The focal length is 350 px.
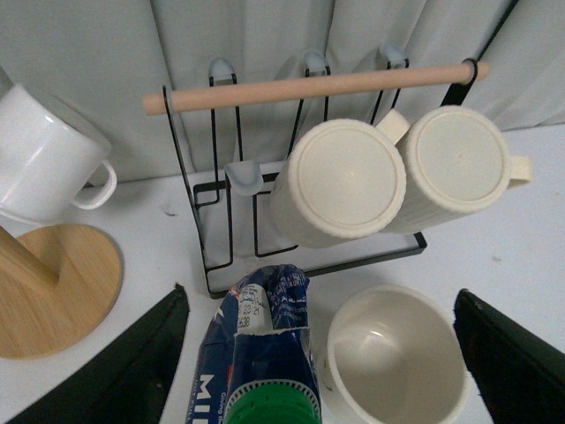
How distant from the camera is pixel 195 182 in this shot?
1.320 ft

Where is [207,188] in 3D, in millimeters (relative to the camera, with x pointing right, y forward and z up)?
(-82, 388, 32)

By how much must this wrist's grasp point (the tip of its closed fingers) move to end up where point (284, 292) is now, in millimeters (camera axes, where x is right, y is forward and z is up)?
(-8, 21, -5)

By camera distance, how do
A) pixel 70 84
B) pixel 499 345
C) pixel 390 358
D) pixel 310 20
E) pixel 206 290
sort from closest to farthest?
1. pixel 499 345
2. pixel 70 84
3. pixel 310 20
4. pixel 390 358
5. pixel 206 290

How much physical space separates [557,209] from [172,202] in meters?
0.456

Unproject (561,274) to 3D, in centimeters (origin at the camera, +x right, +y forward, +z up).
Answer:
(30.0, 37.4, -6.1)

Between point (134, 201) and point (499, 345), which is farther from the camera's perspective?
point (134, 201)

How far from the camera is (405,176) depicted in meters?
0.217

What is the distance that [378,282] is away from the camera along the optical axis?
35.0 centimetres

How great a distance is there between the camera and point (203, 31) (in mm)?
259

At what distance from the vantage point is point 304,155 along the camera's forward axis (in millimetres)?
209

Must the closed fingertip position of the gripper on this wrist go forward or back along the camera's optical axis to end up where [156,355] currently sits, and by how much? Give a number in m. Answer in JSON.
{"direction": "back", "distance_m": 0.022}

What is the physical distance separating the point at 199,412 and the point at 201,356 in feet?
0.093

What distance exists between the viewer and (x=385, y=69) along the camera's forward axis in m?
0.312

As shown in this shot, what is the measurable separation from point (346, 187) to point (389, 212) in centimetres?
3.0

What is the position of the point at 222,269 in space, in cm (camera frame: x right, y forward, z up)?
(-5.7, 34.0, -5.1)

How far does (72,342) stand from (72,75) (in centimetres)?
20.9

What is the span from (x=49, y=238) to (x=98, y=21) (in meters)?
0.212

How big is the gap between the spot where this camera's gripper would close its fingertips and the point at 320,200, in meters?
0.110

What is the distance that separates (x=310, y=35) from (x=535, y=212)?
0.342 m

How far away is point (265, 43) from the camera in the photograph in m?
0.268

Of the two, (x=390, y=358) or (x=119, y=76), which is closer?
(x=119, y=76)

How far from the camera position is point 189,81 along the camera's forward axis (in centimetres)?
28.7

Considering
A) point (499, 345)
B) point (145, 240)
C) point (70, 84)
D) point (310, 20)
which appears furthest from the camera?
point (145, 240)

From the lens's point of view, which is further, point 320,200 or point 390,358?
point 390,358

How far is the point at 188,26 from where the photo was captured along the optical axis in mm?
253

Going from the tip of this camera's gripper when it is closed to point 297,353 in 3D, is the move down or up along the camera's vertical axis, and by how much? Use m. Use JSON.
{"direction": "down", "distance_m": 0.018}
